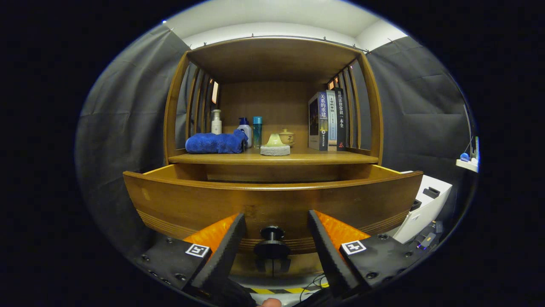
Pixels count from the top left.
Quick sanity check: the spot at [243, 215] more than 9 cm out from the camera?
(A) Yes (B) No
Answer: A
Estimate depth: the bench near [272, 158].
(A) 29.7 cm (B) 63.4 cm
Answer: A
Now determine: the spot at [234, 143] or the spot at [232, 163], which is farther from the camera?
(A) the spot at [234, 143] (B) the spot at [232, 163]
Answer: A
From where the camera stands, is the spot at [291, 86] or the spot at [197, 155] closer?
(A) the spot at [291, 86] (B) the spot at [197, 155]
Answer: B
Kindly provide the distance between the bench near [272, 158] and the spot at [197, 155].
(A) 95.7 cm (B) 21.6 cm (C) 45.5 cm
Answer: B
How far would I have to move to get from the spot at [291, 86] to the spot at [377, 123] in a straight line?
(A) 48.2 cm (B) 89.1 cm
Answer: A
